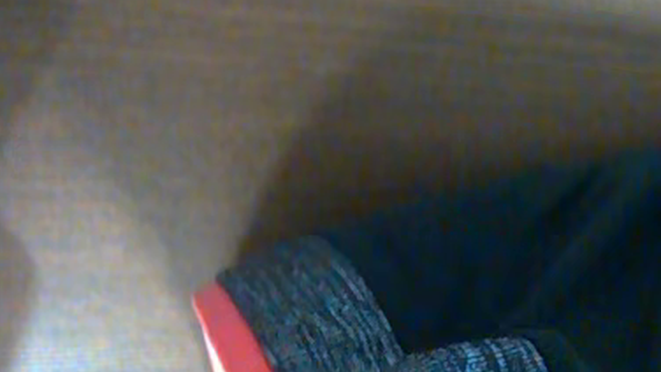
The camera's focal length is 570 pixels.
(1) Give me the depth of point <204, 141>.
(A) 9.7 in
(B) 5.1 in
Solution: A
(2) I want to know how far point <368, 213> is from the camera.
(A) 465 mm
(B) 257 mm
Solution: B
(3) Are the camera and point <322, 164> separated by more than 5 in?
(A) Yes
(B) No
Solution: A
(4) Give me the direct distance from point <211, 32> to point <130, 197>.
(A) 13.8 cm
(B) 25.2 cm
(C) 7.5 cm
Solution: C
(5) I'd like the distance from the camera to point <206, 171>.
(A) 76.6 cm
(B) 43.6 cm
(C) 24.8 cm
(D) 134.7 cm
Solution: C
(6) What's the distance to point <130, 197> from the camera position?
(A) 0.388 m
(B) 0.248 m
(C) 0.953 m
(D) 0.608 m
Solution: B
